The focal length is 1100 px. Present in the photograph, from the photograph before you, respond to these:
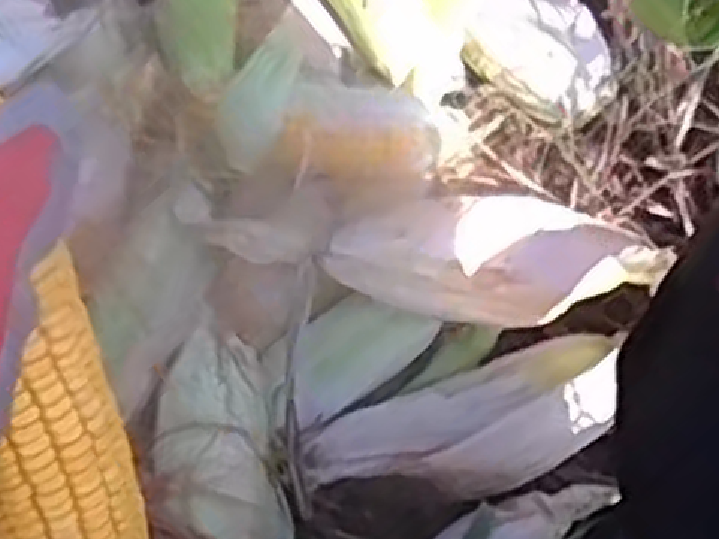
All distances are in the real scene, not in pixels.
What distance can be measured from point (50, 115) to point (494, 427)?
347 millimetres

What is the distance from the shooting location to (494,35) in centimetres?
80.6

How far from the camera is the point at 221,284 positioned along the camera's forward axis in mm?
701

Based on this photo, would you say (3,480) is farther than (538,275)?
No

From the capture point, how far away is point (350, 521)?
2.275 ft

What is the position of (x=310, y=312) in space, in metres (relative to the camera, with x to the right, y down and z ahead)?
(-0.031, 0.027, 0.691)

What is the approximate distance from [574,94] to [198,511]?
396 millimetres

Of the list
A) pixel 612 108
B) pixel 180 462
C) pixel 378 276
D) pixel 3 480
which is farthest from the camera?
pixel 612 108

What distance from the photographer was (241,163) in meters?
0.740

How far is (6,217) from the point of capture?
0.791ft

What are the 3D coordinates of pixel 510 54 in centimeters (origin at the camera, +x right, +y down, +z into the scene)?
(10.7, -15.3, 80.6)

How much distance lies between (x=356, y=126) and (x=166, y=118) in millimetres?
126

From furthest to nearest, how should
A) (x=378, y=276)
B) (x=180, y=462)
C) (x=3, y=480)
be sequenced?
(x=378, y=276) → (x=180, y=462) → (x=3, y=480)

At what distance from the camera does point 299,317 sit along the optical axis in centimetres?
69.3

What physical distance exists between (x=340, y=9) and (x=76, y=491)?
1.877 feet

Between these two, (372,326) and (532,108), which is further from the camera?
(532,108)

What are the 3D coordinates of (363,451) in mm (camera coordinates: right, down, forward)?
(3, 116, 699)

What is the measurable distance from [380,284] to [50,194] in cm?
47.1

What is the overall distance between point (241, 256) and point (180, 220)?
46 millimetres

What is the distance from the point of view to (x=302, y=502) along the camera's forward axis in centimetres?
68.1

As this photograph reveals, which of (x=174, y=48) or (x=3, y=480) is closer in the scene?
(x=3, y=480)

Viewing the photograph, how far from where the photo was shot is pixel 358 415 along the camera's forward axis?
71.7 centimetres

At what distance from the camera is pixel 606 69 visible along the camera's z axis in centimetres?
79.2
